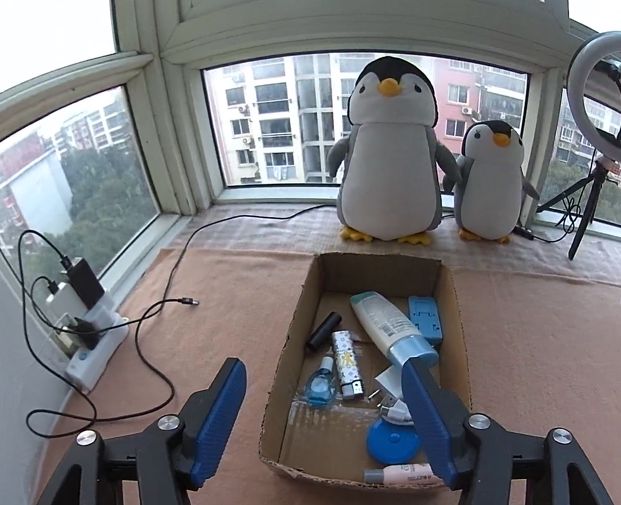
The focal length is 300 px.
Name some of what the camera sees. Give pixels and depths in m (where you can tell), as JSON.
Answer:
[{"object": "lotion bottle", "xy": [385, 323], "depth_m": 0.302}, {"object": "cardboard box", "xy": [281, 351]}]

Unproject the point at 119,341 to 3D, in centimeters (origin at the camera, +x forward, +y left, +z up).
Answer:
(35.9, 27.8, -12.0)

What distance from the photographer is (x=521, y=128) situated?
1.463 feet

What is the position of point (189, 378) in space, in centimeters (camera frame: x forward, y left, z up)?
(31.6, 14.7, -14.7)

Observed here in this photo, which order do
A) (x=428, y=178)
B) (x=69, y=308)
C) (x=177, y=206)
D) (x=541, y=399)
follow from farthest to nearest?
(x=177, y=206) > (x=428, y=178) > (x=69, y=308) > (x=541, y=399)

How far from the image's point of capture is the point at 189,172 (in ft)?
1.972

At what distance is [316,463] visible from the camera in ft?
0.740

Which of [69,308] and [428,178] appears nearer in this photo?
[69,308]

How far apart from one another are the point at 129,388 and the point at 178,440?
12.95 inches

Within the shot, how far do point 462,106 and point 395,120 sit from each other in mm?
192

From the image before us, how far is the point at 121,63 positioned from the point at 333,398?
60.2 cm

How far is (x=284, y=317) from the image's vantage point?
38.2 centimetres

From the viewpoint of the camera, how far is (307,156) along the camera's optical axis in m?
0.614

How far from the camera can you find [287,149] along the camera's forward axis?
24.11 inches

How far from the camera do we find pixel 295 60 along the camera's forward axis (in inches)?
19.09

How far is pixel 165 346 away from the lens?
0.356m

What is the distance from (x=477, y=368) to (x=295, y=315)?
21.8 cm

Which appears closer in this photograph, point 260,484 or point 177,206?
point 260,484
